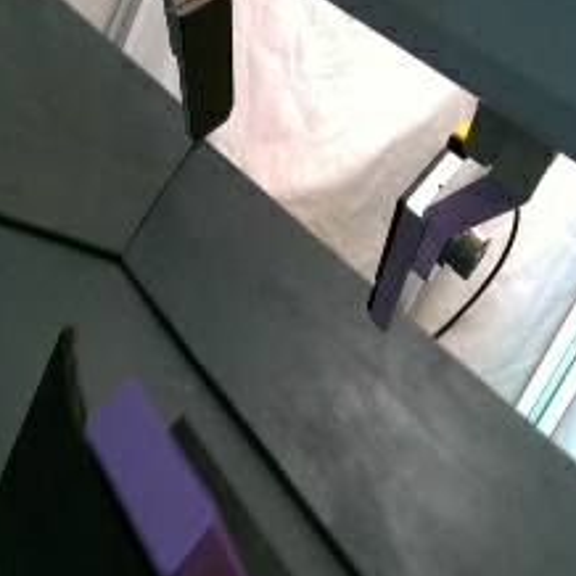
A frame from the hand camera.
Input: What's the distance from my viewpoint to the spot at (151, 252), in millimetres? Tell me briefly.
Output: The distance from the camera to the spot at (151, 252) is 486 millimetres.
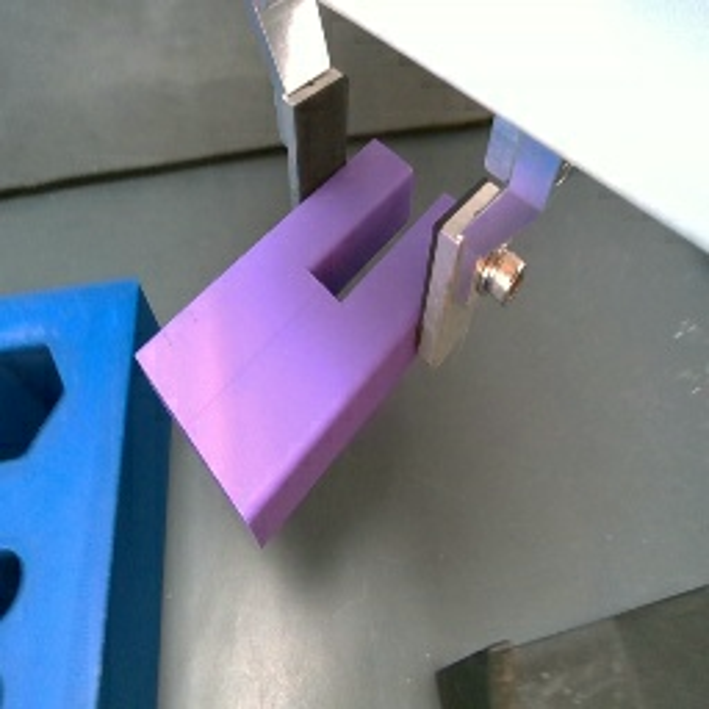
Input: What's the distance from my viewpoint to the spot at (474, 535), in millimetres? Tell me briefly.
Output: The distance from the camera to the spot at (474, 535) is 199 millimetres.
